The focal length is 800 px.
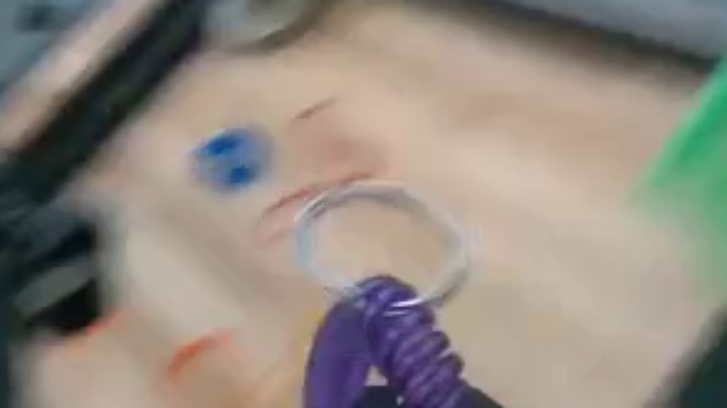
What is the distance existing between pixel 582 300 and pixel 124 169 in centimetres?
38.8

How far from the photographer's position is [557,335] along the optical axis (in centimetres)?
39.9

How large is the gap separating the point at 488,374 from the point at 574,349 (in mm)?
45

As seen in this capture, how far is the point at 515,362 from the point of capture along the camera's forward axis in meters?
0.401

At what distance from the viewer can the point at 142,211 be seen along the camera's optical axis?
598 millimetres

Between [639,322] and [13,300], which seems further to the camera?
[639,322]

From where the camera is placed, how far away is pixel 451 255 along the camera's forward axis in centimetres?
45.5

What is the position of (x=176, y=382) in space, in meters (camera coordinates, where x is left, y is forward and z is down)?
(0.116, 0.487, 0.111)

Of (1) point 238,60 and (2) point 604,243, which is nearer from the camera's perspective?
(2) point 604,243

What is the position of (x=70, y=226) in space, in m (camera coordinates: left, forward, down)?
(0.111, 0.303, 0.009)

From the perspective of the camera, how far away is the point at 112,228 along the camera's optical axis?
602mm

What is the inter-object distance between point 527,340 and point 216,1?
426 mm

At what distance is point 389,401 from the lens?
0.318ft

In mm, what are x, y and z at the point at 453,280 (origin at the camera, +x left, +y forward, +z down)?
(-50, 445, 43)

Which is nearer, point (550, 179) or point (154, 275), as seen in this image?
point (550, 179)

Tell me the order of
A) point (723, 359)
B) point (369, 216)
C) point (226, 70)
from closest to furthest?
point (723, 359)
point (369, 216)
point (226, 70)

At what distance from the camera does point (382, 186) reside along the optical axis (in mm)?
510

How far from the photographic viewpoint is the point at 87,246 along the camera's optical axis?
31.3 cm

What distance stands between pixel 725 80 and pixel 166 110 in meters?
0.519

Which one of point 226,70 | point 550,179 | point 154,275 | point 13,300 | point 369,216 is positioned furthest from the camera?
point 226,70

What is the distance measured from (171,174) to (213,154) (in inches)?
1.57

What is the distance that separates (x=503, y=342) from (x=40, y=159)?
0.446 metres

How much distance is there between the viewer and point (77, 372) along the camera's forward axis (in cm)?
52.8
